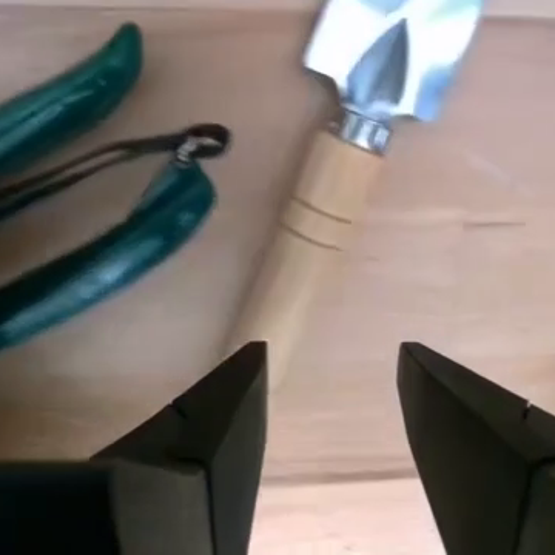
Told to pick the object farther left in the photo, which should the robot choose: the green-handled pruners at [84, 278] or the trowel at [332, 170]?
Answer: the green-handled pruners
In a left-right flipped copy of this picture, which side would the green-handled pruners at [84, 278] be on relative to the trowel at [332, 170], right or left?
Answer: right
